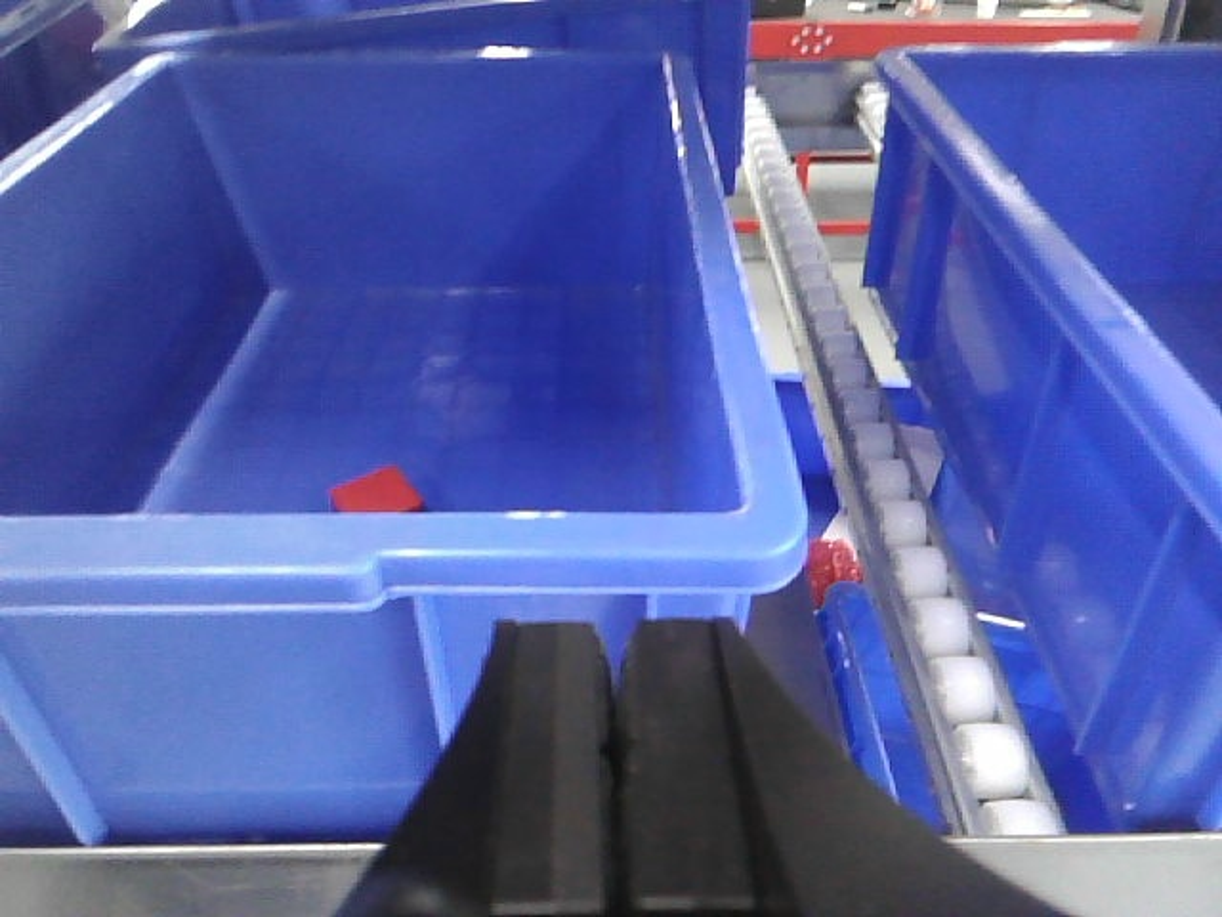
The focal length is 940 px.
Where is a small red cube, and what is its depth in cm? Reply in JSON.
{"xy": [379, 491], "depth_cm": 47.1}
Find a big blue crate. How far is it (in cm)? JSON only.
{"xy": [48, 71], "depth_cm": 73.1}
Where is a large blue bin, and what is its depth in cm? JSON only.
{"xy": [707, 29], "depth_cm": 67.7}
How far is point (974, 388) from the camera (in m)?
0.513
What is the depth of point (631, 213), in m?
0.674
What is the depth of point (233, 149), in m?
0.653
